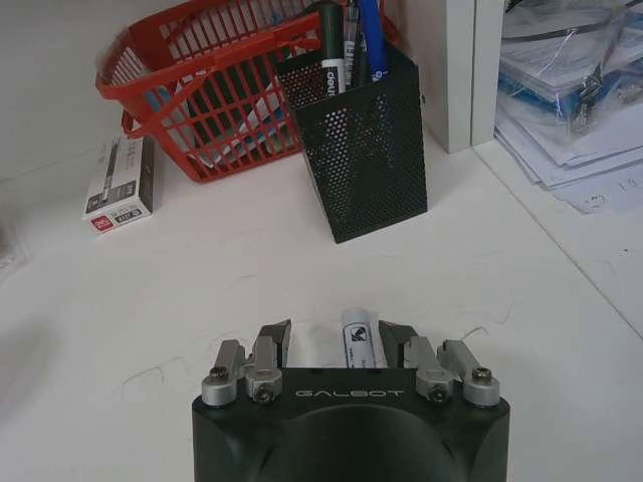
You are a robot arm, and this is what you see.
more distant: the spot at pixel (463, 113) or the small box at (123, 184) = small box at (123, 184)
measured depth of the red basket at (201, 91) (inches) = 12.0
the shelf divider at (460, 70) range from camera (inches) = 10.8
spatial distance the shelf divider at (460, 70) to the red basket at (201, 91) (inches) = 7.6
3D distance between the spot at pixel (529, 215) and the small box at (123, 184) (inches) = 14.0
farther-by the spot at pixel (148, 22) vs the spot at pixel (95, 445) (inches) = 6.7
